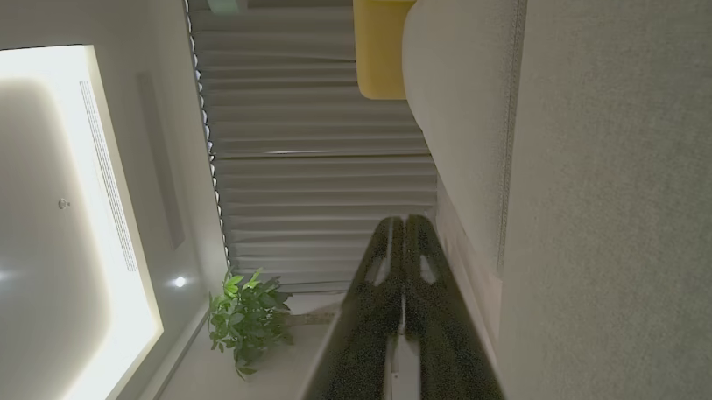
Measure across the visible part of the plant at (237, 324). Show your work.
True span ≈ 60.0 cm
Opposite edges: (208, 326), (284, 322)
Apparent span = √((284 - 208)² + (326 - 322)²) = 76 px
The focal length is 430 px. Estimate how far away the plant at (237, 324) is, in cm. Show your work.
Distance = focal length · true span / apparent span = 430 · 60.0 / 76 = 339.5 cm
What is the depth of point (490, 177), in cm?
62.5
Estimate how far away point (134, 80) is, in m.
3.218
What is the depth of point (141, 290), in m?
3.317
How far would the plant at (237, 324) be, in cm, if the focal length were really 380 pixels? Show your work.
Distance = focal length · true span / apparent span = 380 · 60.0 / 76 = 300.0 cm
